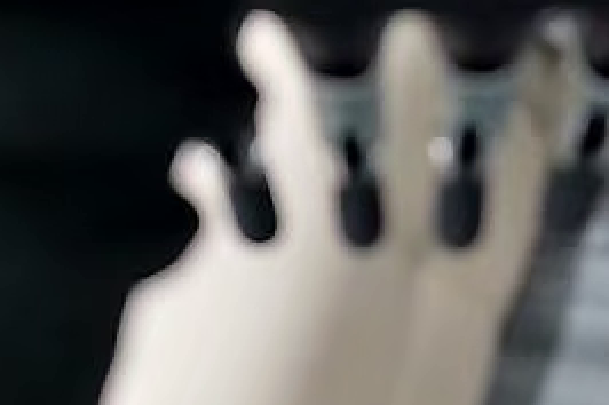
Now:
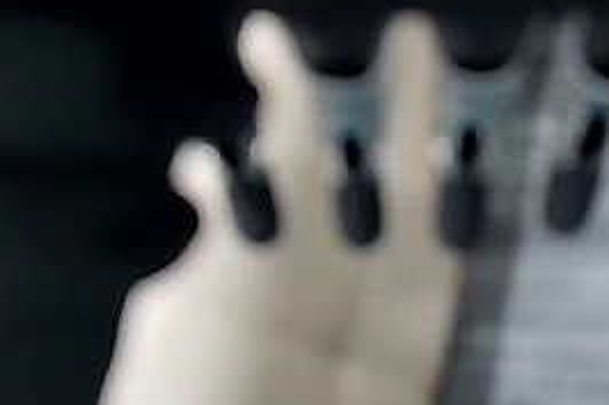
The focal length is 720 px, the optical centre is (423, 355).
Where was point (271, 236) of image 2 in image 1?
on the gripper
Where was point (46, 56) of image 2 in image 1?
on the gripper
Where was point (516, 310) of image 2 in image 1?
out of view
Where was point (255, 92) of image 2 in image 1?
on the gripper
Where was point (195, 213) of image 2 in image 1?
on the gripper
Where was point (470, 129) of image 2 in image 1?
on the gripper
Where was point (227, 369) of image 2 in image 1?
out of view
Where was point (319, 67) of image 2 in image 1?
on the gripper
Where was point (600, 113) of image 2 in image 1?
on the gripper
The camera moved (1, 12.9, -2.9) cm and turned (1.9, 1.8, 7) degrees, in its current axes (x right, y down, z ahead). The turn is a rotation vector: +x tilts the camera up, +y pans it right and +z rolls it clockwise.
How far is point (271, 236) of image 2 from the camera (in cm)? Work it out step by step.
In image 1: it moves with the camera, so can't triangulate
Depth by eye ≈ 15.9 cm
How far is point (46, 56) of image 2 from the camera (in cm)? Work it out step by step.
In image 1: it moves with the camera, so can't triangulate
Depth by eye ≈ 6.0 cm
